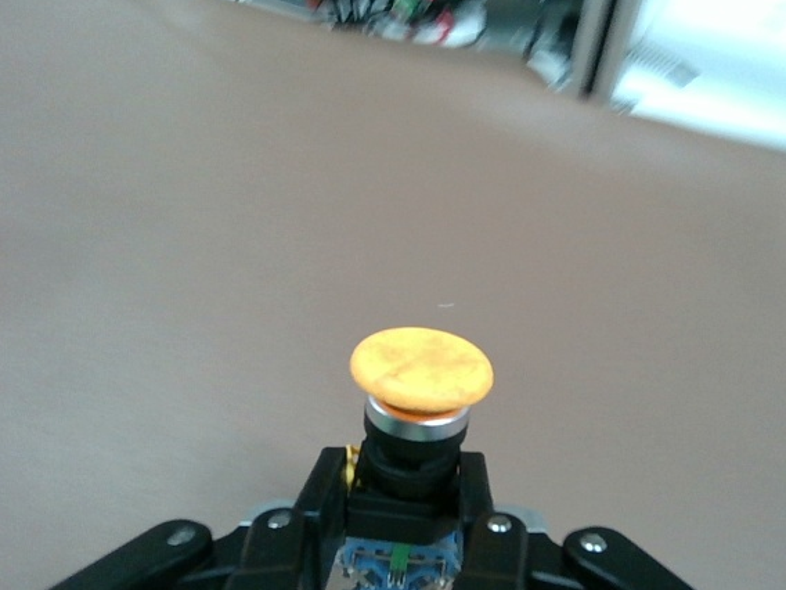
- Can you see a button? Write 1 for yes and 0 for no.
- 1
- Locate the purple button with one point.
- I don't see the purple button anywhere in the frame.
